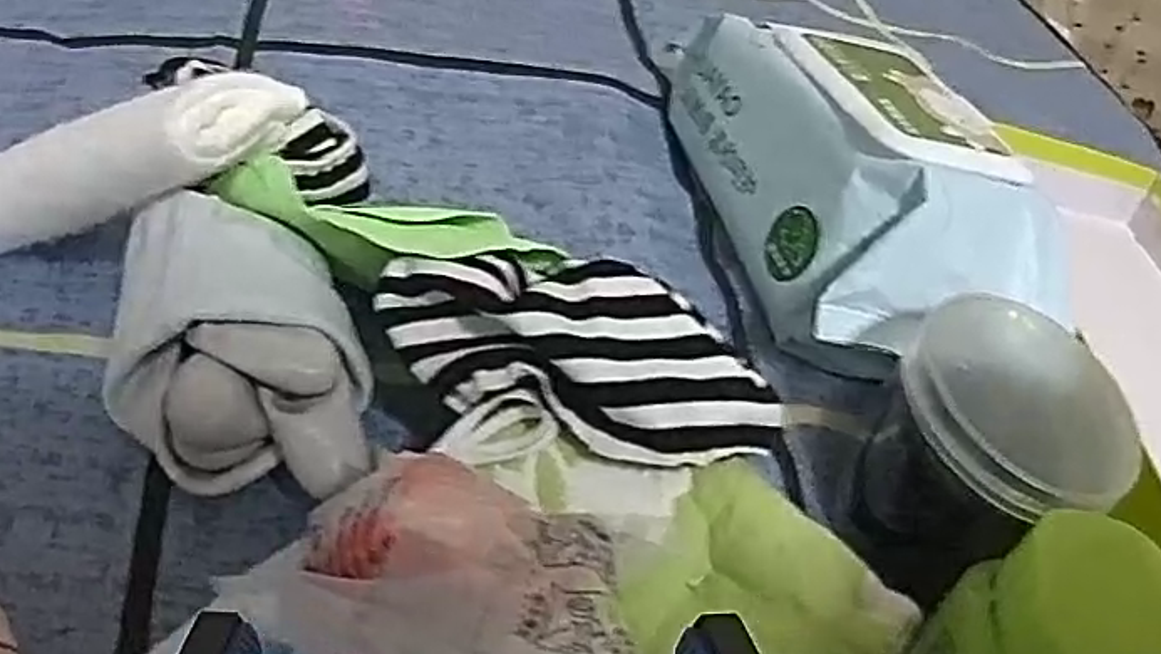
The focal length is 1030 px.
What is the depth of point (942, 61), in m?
0.510
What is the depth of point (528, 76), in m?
0.384
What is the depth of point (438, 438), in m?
0.237
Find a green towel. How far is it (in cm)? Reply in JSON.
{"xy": [359, 240], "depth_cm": 24.9}
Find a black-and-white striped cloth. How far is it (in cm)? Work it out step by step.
Pixel: (600, 346)
Edge pixels: (377, 290), (783, 410)
Size in pixels = √((783 − 377)² + (410 − 290)²) = 423 px
Actual size ≈ 9.6 cm
Depth = focal length × actual size ÷ size in pixels = 1030 × 9.6 ÷ 423 = 23.4 cm
